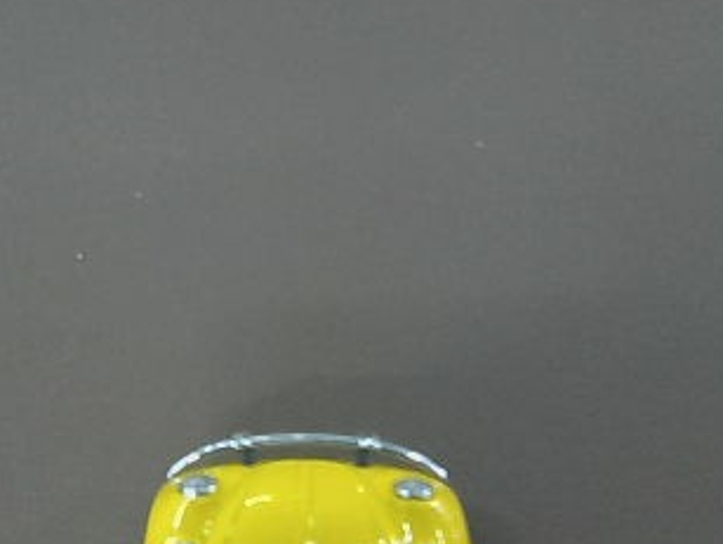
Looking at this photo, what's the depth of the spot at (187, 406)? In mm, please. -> 188 mm
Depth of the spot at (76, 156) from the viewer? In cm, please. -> 19.8 cm
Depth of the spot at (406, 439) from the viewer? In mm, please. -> 190 mm
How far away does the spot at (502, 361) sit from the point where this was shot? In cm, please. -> 19.6 cm
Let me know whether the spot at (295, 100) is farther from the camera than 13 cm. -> yes
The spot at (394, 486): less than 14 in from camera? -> yes
